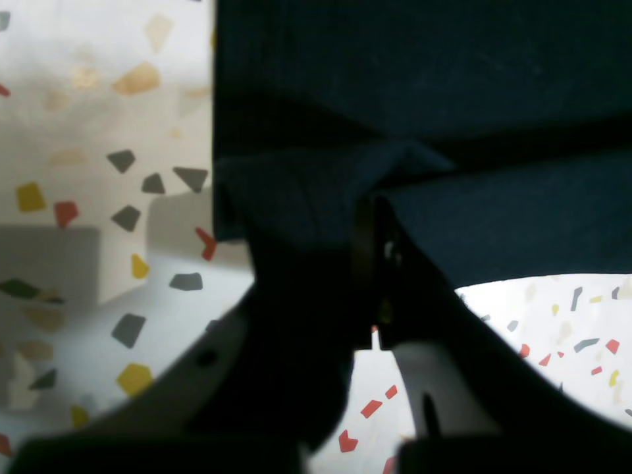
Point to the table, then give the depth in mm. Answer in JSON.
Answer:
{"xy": [59, 132], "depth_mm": 116}

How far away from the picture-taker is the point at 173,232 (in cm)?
13.0

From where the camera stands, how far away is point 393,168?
0.465ft

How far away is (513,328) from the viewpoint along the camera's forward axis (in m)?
0.183

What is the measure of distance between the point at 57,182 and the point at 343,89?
97 mm

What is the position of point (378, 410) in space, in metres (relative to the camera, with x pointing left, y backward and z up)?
(-0.031, -0.169, -0.083)

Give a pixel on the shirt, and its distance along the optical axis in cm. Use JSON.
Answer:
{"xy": [519, 99], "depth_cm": 15.0}

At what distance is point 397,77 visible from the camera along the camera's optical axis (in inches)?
5.30

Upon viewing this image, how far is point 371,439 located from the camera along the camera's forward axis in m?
0.170

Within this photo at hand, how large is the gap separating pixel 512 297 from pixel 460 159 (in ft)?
0.266

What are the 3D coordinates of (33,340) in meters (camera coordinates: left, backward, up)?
(0.091, -0.126, -0.034)

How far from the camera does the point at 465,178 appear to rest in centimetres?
15.0

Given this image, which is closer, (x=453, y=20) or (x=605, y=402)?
(x=453, y=20)

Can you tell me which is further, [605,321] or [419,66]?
[605,321]

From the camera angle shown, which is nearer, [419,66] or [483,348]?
[483,348]

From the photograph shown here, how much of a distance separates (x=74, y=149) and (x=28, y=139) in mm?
11

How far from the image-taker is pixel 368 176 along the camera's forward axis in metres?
0.138

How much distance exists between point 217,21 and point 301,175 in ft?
0.181

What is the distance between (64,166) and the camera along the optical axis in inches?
4.64
